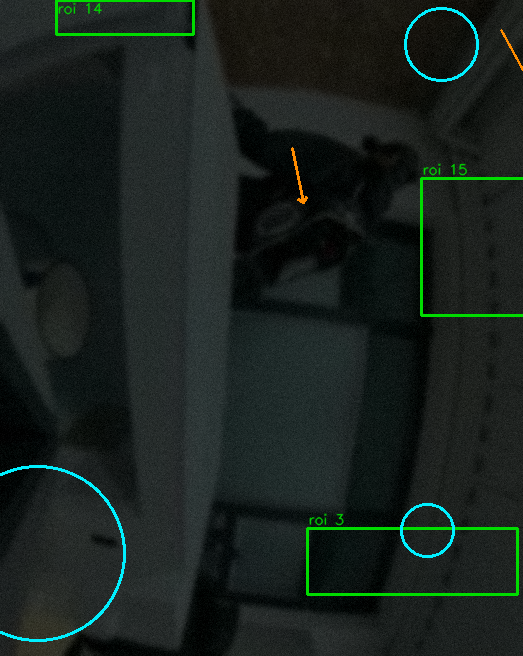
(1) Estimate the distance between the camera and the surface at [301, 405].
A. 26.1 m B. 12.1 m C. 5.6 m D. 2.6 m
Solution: D.
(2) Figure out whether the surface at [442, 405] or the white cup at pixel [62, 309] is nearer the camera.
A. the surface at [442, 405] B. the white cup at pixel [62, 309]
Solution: B.
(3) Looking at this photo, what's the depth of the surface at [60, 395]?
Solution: 0.3 m
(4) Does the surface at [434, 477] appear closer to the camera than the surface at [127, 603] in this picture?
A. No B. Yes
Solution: A.
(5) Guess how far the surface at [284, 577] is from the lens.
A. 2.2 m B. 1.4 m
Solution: A.
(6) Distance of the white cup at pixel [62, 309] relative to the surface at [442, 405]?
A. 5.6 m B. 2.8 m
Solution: B.
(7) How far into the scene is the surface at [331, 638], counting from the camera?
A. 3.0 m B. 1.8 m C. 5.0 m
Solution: B.
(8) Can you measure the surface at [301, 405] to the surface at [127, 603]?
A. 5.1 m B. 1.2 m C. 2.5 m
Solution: C.
